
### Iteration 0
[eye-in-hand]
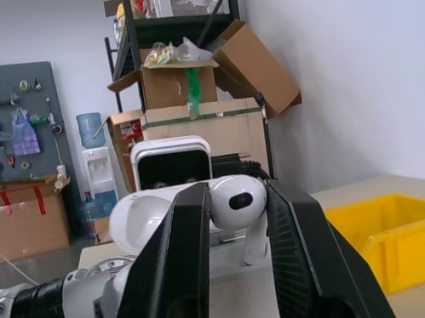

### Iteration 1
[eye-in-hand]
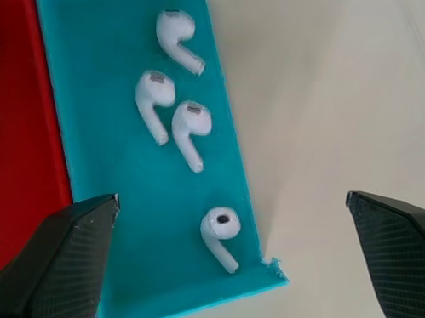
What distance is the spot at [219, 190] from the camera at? 7.3 inches
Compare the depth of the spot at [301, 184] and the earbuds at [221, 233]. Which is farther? The spot at [301, 184]
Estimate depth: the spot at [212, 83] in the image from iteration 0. 46.8 inches
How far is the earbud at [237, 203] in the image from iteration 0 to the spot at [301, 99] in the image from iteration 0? 47.9 inches
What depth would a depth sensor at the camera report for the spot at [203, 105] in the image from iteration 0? 45.4 inches
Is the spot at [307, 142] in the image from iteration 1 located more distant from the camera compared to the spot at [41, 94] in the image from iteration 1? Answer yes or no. Yes
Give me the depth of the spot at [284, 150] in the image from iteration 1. 8.0 inches
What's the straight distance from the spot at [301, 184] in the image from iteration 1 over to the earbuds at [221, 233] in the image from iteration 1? 2.4 inches
